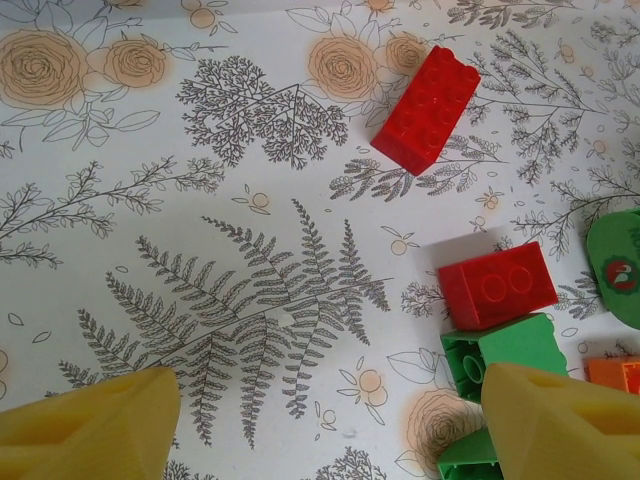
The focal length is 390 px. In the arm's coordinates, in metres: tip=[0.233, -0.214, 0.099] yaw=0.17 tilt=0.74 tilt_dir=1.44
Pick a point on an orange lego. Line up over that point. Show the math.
Orange lego: pixel (618, 374)
Going straight down, the gripper lands at: (280, 364)
Gap right in the picture ≈ 0.168 m
Gap up in the picture ≈ -0.011 m
Picture right, in the arm's axes = (cos(yaw), sin(yaw)) = (cos(0.17), sin(0.17)) = (0.986, 0.169)
Picture up, in the arm's axes = (-sin(yaw), cos(yaw)) = (-0.169, 0.986)
Move = gap right * picture right + gap up * picture up = 0.168 * (0.986, 0.169) + (-0.011) * (-0.169, 0.986) = (0.168, 0.018) m
Target = tip + move = (0.233, -0.214) + (0.168, 0.018) = (0.401, -0.196) m
Distance to move = sqrt(0.168^2 + 0.018^2) = 0.169 m
Lined up before moving (within 0.02 m)? 0.169 >= 0.02, so no
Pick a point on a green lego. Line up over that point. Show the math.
Green lego: pixel (523, 342)
Going straight down, the gripper lands at: (280, 364)
Gap right in the picture ≈ 0.104 m
Gap up in the picture ≈ 0.007 m
Picture right, in the arm's axes = (cos(yaw), sin(yaw)) = (cos(0.17), sin(0.17)) = (0.986, 0.169)
Picture up, in the arm's axes = (-sin(yaw), cos(yaw)) = (-0.169, 0.986)
Move = gap right * picture right + gap up * picture up = 0.104 * (0.986, 0.169) + 0.007 * (-0.169, 0.986) = (0.101, 0.024) m
Target = tip + move = (0.233, -0.214) + (0.101, 0.024) = (0.334, -0.190) m
Distance to move = sqrt(0.101^2 + 0.024^2) = 0.104 m
Lined up before moving (within 0.02 m)? 0.104 >= 0.02, so no
